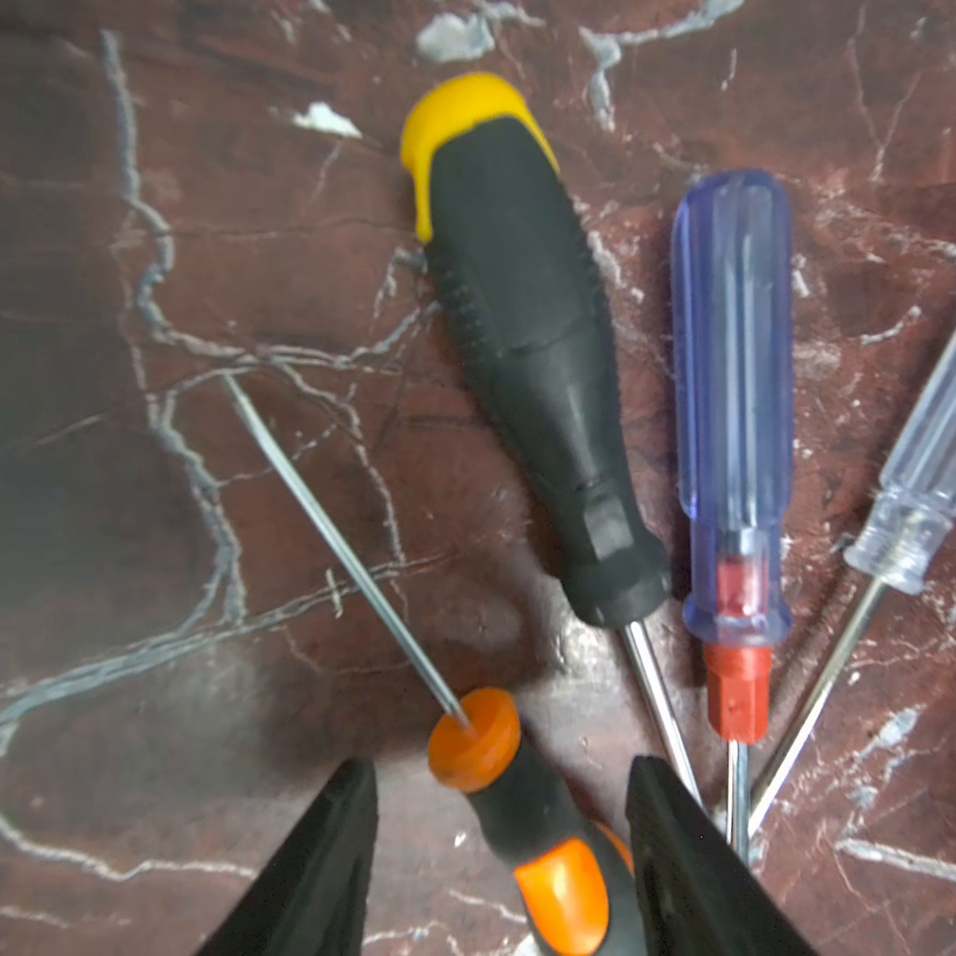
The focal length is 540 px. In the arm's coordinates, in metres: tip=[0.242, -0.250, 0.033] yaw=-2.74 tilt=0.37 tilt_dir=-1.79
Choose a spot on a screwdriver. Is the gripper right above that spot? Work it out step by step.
Screwdriver: at (499, 230)
Where the gripper would land: (494, 758)
Error right in the picture ≈ -0.002 m
Error up in the picture ≈ 0.085 m
Picture right, in the arm's axes = (cos(yaw), sin(yaw)) = (cos(-2.74), sin(-2.74)) = (-0.920, -0.391)
Picture up, in the arm's axes = (-sin(yaw), cos(yaw)) = (0.391, -0.920)
Move = error right × picture right + error up × picture up = -0.002 × (-0.920, -0.391) + 0.085 × (0.391, -0.920) = (0.035, -0.077) m
Target = tip + move = (0.242, -0.250) + (0.035, -0.077) = (0.277, -0.327) m
Distance to move = √(0.035² + (-0.077)²) = 0.085 m
Lined up (within 0.02 m)? 0.085 ≥ 0.02, so no
